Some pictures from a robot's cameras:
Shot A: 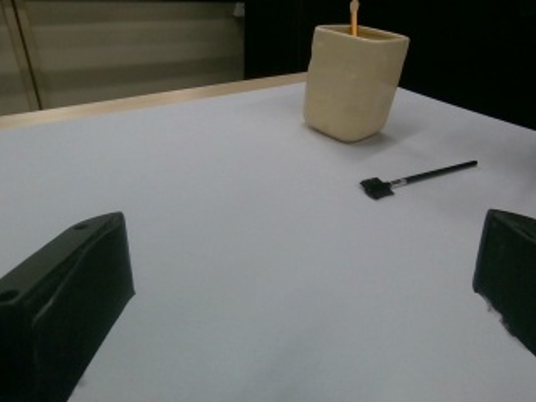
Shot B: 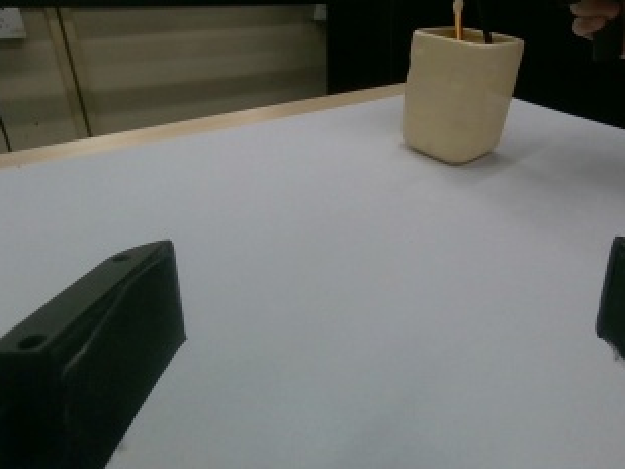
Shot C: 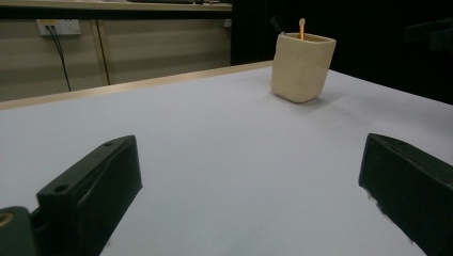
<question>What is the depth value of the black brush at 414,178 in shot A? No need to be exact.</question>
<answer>The black brush at 414,178 in shot A sits 0.35 meters from the camera.</answer>
